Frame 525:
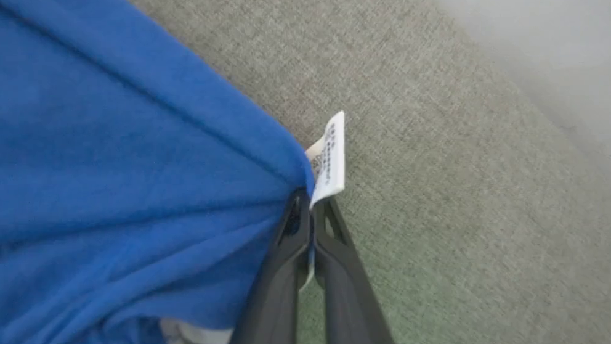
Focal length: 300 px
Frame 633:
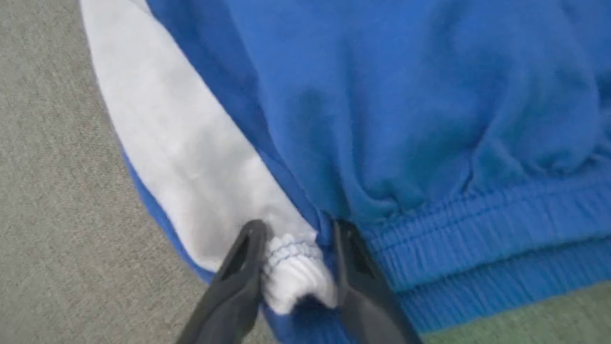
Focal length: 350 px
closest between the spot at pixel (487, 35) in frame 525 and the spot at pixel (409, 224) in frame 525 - The spot at pixel (409, 224) in frame 525.
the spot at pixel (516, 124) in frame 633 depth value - 8.3 cm.
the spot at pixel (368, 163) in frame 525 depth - 12.6 cm.
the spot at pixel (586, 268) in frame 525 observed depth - 16.1 cm.
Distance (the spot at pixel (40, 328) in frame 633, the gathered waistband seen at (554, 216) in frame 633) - 19.1 cm.
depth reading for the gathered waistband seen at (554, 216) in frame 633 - 8.2 cm.
